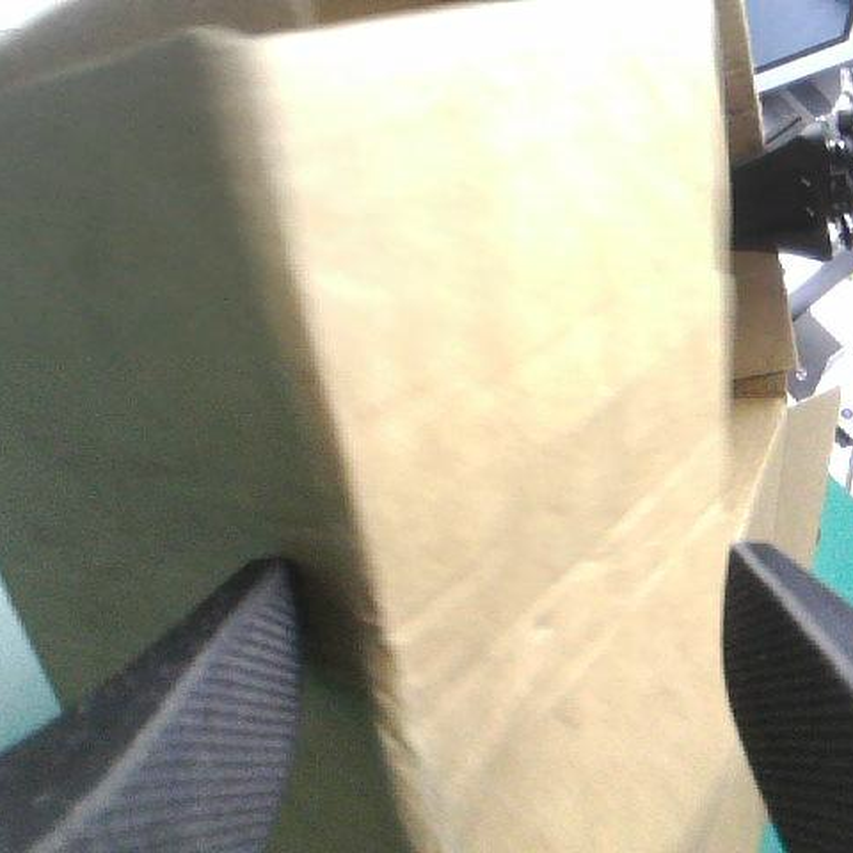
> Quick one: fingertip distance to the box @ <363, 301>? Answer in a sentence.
The box @ <363, 301> is 0.047m away.
